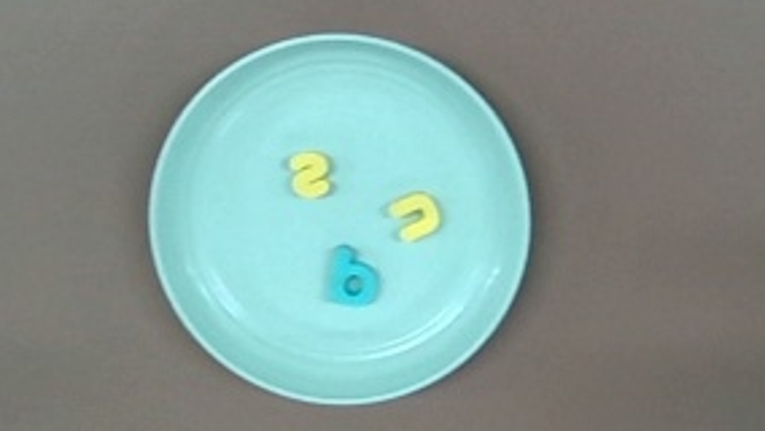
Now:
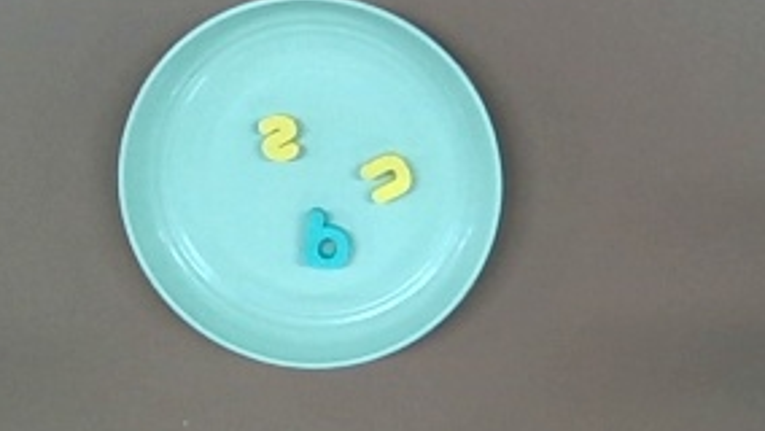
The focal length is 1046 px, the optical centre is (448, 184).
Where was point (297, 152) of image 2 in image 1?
[327, 189]
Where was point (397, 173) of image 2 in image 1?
[425, 212]
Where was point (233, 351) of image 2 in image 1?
[256, 385]
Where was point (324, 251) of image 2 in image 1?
[350, 288]
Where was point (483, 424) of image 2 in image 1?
out of view
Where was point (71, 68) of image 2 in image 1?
[105, 101]
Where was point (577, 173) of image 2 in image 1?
[603, 216]
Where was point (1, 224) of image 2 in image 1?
[30, 254]
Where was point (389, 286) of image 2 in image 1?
[414, 324]
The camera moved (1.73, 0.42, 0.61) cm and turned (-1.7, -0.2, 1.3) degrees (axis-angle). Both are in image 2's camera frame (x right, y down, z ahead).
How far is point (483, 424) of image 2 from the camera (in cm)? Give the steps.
In image 1: out of view, so can't triangulate
Depth by eye ≈ 59.4 cm
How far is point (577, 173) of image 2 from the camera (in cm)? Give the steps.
In image 1: (603, 216)
Lens distortion: small
With the camera's turn undone = (603, 216) rotated by (1.7, 0.2, -1.3) degrees = (607, 181)
Parallax in x = 607 - 577 = 30 px
Pixels from centre = 607 - 448 = 159 px
Depth = (focal length · move right - pixels from centre · move ahead) / parallax = (1046 · 1.73 - 159 · 0.61) / 30 = (1809.58 - 96.99) / 30 = 1712.59 / 30 = 57.1 cm
